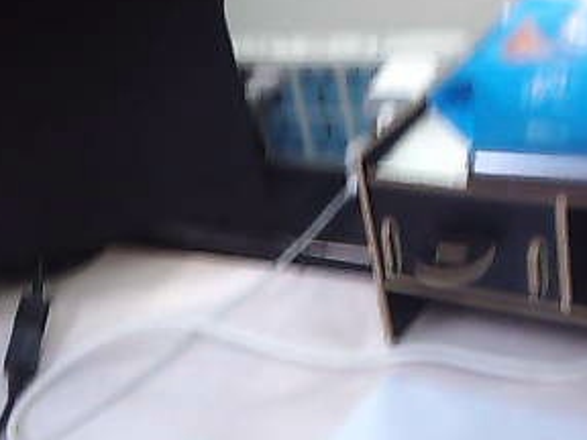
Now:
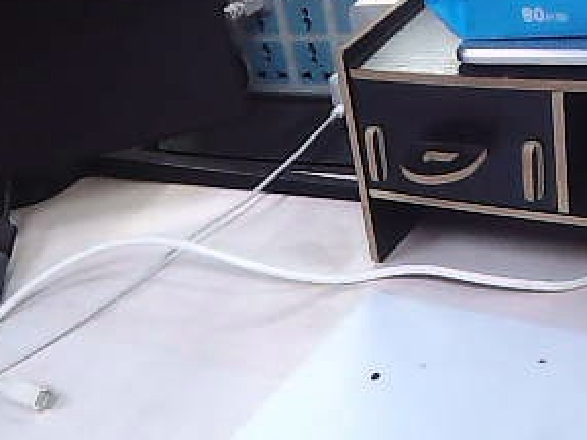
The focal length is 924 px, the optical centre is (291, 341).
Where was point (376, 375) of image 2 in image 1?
out of view
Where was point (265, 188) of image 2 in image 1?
[284, 267]
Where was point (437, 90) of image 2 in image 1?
[448, 198]
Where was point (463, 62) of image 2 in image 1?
[472, 173]
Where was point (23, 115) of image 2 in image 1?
[57, 201]
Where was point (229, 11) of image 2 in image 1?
[248, 97]
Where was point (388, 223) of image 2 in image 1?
[402, 304]
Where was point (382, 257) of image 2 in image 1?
[396, 336]
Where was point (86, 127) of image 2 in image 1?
[116, 211]
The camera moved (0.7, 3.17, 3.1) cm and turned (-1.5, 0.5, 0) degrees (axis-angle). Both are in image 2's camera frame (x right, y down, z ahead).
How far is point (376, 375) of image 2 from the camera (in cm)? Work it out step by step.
Same point in image 1: out of view, so can't triangulate
Estimated depth ≈ 43.2 cm
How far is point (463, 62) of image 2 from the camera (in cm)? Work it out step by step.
Same point in image 1: (472, 173)
Lens distortion: small
Corrected for the turn = (472, 173) rotated by (1.5, -0.5, 0) degrees = (465, 148)
Shift in y = 148 − 62 = 86 px
Pixels from centre = 148 − 341 = -193 px
Depth = (focal length × move down − pixels from centre × move ahead) / shift = (924 × 3.17 − (-193) × 3.1) / 86 = (2929.08 − (-598.3)) / 86 = 3527.38 / 86 = 41.0 cm
